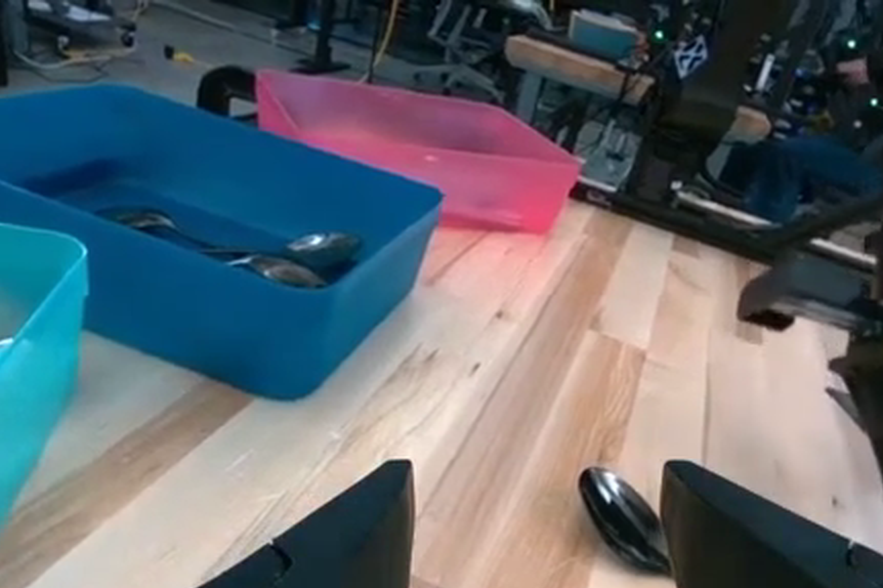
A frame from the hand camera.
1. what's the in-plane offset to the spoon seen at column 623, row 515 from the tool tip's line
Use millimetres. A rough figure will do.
52 mm to the right and 100 mm down in the end effector's frame.
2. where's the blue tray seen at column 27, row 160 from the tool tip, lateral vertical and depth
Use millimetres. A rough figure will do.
You'd move 286 mm to the left, 42 mm up and 323 mm forward.
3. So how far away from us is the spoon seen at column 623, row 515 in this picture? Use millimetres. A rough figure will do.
Depth: 287 mm.
